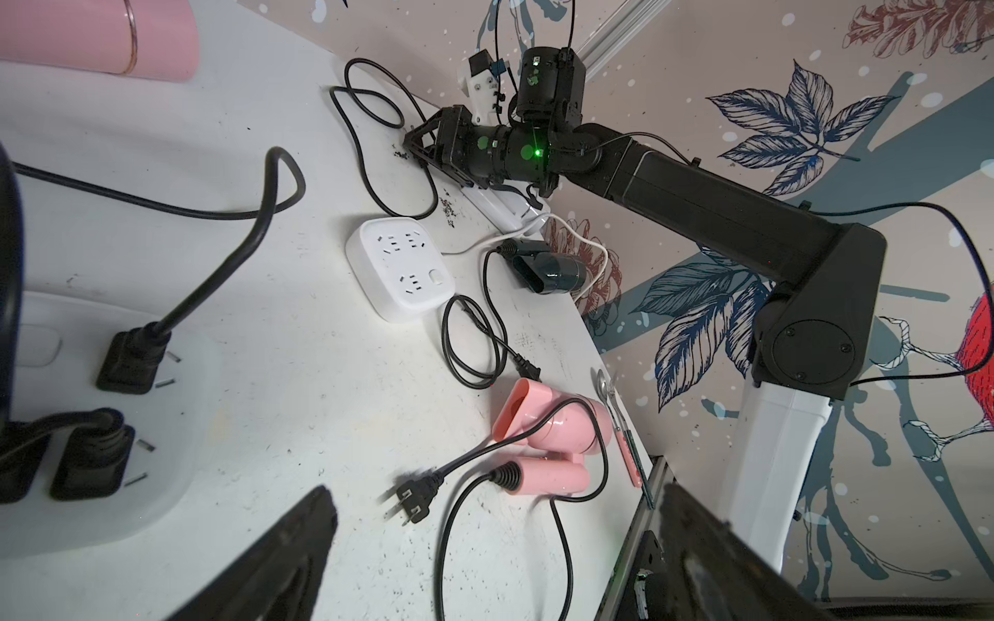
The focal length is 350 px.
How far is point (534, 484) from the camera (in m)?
0.346
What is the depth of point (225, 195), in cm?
27.2
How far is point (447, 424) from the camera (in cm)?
33.4
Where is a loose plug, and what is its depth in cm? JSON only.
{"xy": [411, 499], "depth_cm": 26.3}
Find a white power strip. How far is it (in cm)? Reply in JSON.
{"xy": [400, 266], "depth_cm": 33.7}
